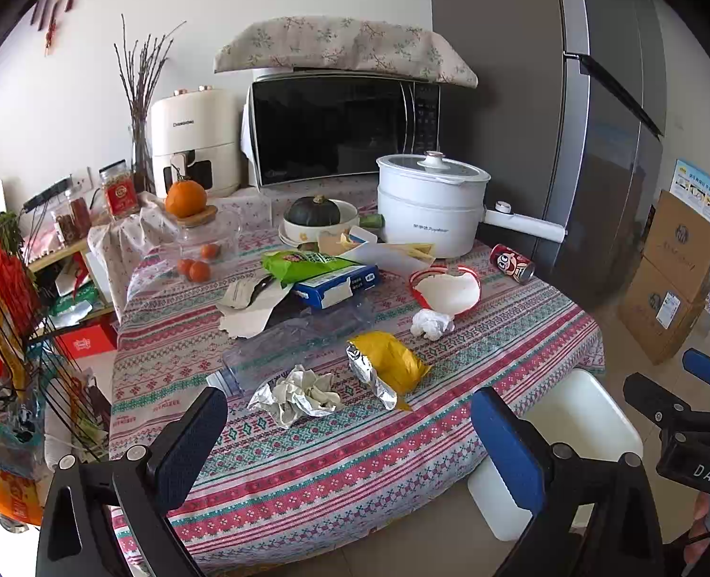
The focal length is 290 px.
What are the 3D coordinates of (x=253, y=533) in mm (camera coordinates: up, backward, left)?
(-218, -179, 91)

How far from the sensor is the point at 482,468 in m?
0.402

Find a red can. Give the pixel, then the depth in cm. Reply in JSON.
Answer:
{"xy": [512, 263], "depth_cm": 50.3}

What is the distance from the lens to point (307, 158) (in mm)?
596

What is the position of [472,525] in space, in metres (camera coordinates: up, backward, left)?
(-0.450, -0.384, -0.230)

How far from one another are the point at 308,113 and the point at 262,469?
2.057 ft

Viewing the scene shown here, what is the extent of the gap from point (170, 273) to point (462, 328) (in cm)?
54.7

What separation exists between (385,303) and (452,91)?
77.2 cm

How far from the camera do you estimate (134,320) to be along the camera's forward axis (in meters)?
0.385

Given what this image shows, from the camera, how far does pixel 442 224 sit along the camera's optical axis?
512 mm

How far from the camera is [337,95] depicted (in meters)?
0.527

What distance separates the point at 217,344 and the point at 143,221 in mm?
418

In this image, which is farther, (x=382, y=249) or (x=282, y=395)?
(x=382, y=249)

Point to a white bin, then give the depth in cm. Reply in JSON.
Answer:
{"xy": [572, 427], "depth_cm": 39.3}

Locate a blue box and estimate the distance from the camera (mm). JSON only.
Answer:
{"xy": [338, 284], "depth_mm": 344}

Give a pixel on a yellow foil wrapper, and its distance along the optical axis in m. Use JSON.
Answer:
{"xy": [387, 363], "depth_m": 0.322}

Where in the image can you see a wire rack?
[23,342]

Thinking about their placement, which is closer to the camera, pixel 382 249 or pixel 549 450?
pixel 549 450

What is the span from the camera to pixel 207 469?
225 mm

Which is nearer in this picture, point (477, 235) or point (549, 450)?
point (549, 450)

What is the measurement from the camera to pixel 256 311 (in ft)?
1.211

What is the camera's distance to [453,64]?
1.686ft

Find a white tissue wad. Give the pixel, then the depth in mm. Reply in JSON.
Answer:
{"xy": [431, 324], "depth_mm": 375}
